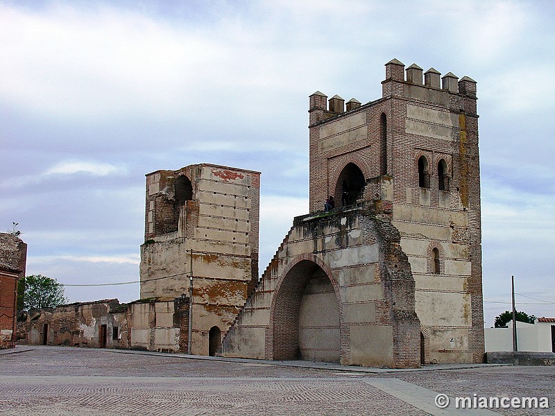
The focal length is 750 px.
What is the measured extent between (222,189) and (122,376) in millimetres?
20666

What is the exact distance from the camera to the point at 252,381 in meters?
17.4

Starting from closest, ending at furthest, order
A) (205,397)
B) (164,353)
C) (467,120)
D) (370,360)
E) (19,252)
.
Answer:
(205,397)
(370,360)
(467,120)
(164,353)
(19,252)

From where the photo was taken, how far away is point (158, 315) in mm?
36750

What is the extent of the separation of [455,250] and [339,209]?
456 centimetres

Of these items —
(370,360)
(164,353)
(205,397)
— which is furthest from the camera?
(164,353)

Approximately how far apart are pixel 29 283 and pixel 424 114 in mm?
47898

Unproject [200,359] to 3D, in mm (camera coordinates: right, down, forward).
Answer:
(-2973, 5879, 28938)

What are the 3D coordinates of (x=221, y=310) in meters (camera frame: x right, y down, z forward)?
(-2.84, 5.20, 37.94)

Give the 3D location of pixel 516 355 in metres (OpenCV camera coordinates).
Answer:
(8.64, 5.33, 26.98)

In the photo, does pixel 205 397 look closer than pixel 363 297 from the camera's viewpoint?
Yes

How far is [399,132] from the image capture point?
88.5 ft

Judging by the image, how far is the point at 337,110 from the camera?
3138cm

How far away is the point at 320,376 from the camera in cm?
2009

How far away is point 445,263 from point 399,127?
519 cm

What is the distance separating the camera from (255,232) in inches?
1592

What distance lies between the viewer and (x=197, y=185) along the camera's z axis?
3841cm

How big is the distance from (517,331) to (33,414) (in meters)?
42.1

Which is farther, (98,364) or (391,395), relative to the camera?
(98,364)

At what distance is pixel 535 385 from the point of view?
16031 millimetres

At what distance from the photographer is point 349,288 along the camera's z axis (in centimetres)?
2491

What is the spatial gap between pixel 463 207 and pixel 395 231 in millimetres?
4915

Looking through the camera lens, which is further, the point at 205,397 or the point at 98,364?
the point at 98,364
